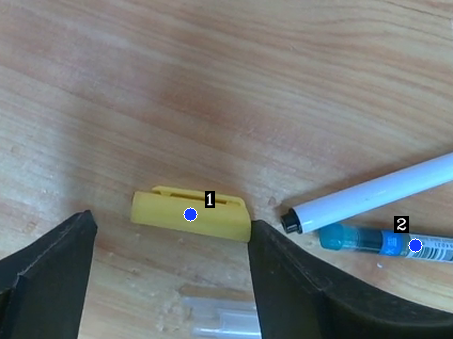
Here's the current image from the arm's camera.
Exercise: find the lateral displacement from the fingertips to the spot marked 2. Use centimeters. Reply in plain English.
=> The side offset from the fingertips to the spot marked 2 works out to 8.8 centimetres right.
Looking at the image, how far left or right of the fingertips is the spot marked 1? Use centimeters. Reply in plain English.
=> To line the gripper up with the spot marked 1, it needs to move 0.8 centimetres right.
